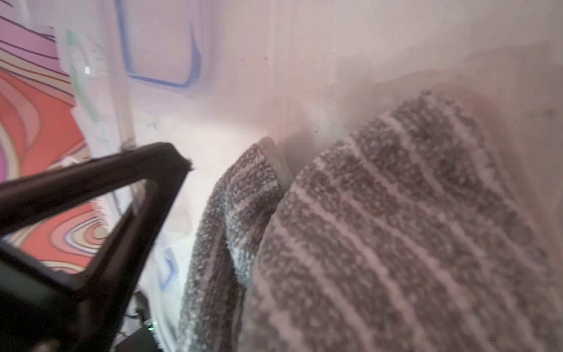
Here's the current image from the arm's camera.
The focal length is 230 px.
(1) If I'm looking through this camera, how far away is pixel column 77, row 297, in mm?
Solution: Roughly 81 millimeters.
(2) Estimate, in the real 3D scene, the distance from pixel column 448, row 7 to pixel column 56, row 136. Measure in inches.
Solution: It comes to 25.5 inches.
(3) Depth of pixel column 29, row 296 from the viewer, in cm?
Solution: Its depth is about 7.2 centimeters.
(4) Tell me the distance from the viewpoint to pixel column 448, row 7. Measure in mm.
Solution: 74 millimeters from the camera.
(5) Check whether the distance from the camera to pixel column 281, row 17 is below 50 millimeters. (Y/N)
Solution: N
